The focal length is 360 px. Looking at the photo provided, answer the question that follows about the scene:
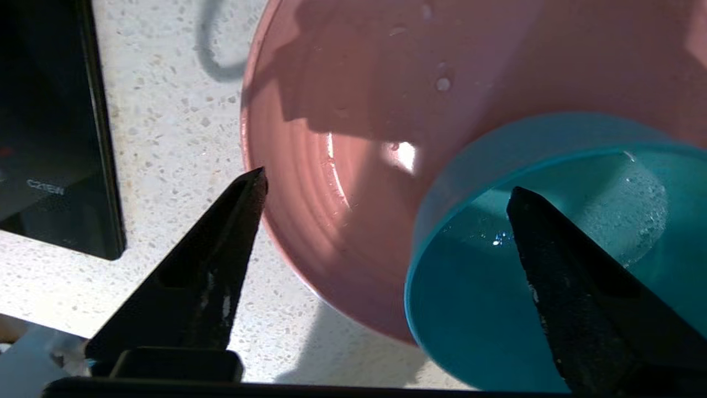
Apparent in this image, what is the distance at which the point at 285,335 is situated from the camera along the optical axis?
233 mm

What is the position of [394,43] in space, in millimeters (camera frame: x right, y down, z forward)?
(16, -67, 151)

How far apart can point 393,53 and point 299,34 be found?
4.0 centimetres

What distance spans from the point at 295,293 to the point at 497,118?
14.5cm

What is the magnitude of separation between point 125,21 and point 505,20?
17.1cm

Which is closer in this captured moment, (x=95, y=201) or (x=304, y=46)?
(x=304, y=46)

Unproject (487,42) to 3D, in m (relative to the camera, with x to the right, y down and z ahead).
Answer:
(0.054, -0.066, 0.147)

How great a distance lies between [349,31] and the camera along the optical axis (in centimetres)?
15.0

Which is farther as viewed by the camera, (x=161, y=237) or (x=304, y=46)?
(x=161, y=237)

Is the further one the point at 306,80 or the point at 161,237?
the point at 161,237

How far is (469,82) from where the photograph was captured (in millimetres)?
155

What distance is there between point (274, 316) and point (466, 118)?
162mm

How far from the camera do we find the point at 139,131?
7.42 inches

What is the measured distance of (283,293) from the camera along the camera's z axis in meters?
0.217

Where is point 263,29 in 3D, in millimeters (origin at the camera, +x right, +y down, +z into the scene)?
(-37, -70, 144)

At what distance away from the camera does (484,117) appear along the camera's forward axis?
0.160 metres

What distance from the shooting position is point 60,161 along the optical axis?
199 mm

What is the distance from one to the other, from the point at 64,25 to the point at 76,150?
0.063m

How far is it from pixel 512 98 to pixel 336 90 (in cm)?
7.7

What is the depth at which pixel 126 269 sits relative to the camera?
23.0 centimetres

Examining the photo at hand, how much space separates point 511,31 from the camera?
0.474 ft
